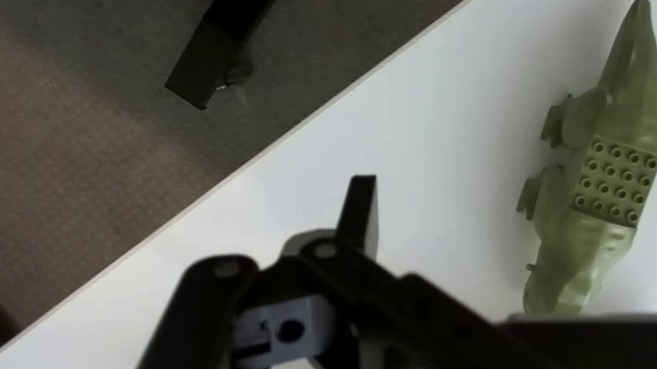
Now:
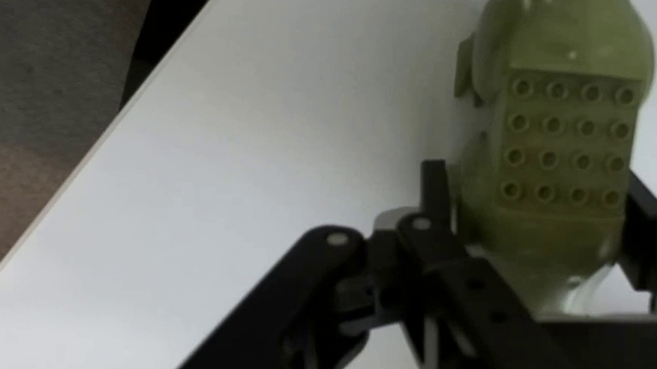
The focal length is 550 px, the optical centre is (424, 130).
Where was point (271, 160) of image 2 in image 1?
[416, 152]
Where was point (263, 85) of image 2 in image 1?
[423, 105]
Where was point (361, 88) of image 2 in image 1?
[483, 121]
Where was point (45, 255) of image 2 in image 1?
[255, 180]
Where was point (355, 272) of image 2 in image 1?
on the gripper
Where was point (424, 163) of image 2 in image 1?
[521, 177]
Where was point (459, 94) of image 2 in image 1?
[543, 137]
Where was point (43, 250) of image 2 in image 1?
[255, 176]
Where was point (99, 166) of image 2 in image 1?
[306, 131]
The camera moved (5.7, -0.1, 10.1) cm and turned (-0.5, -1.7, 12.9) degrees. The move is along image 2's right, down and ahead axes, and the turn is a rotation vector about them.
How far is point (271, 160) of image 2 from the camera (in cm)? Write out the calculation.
In image 1: (416, 152)
Lens distortion: small
Corrected for the turn = (416, 152) rotated by (0.5, 1.7, -12.9) degrees = (437, 147)
Parallax in x = 437 - 271 = 166 px
Pixels from centre = 437 - 424 = 13 px
Depth = (focal length × move right - pixels from centre × move ahead) / parallax = (550 × 5.7 - 13 × 10.1) / 166 = (3135 - 131.3) / 166 = 3003.7 / 166 = 18.1 cm
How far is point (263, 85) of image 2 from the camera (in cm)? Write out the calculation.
In image 1: (423, 105)
Lens distortion: small
Corrected for the turn = (423, 105) rotated by (0.5, 1.7, -12.9) degrees = (433, 99)
Parallax in x = 433 - 263 = 170 px
Pixels from centre = 433 - 424 = 9 px
Depth = (focal length × move right - pixels from centre × move ahead) / parallax = (550 × 5.7 - 9 × 10.1) / 170 = (3135 - 90.9) / 170 = 3044.1 / 170 = 17.9 cm
